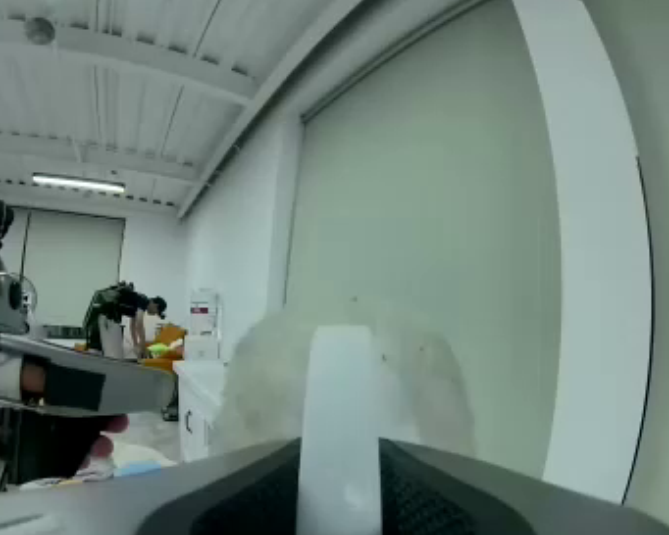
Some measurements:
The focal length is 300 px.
[request] Tell me which of the flat white handle at x=336, y=459 and the point at x=114, y=202 is more distant from the lens.
[reply] point at x=114, y=202
[request] Distance of the point at x=487, y=398 from the lens in feet?
[reply] 3
[request] Is the point at x=320, y=249 out past 8 ft from the camera?
[reply] no
[request] Work out how far the point at x=99, y=104 is from the camera's viewpoint. Use feet.
[reply] 7
